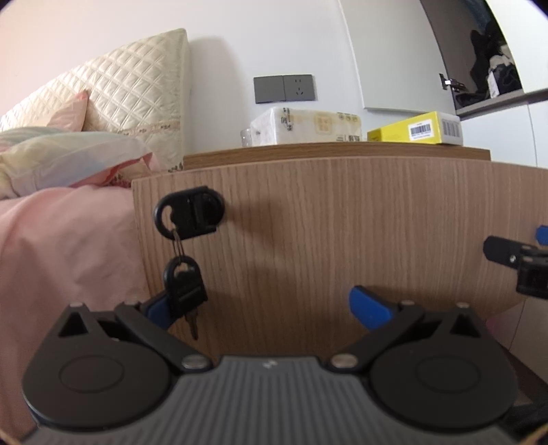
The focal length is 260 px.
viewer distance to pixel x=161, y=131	21 in.
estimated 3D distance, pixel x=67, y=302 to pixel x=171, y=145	19 in.
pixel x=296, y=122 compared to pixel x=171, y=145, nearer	Pixel x=296, y=122.
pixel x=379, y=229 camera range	6 in.
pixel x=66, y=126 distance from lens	18 in.
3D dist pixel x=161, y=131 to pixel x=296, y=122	16 in.
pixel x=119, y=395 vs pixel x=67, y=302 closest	Pixel x=119, y=395.
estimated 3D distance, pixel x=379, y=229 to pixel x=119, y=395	6 in.
